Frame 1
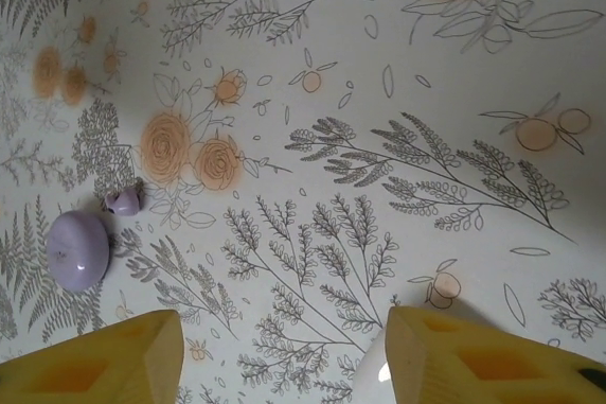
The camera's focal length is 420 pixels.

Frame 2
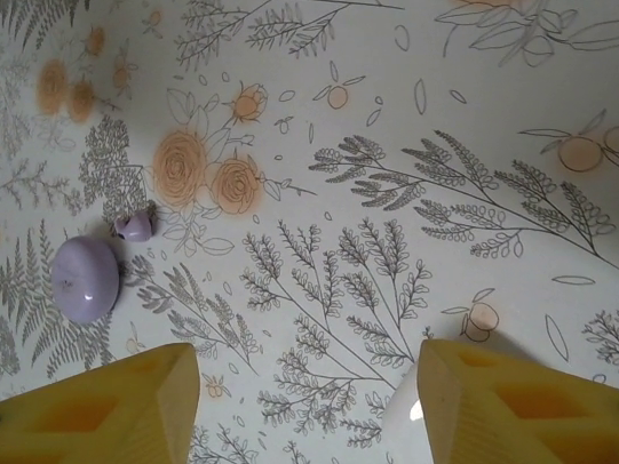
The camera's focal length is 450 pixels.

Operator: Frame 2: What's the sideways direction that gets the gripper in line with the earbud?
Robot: left
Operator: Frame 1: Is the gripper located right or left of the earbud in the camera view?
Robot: right
